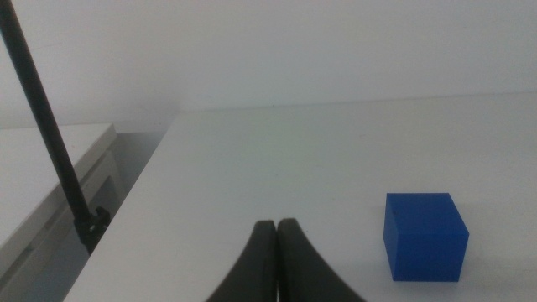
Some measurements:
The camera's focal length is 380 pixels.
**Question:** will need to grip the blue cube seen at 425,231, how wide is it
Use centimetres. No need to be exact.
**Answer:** About 7 centimetres.

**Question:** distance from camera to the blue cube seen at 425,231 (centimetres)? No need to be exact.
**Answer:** About 28 centimetres.

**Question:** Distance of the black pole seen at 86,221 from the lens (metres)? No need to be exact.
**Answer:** About 0.47 metres.

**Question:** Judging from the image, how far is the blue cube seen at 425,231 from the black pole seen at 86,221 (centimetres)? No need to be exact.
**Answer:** About 38 centimetres.

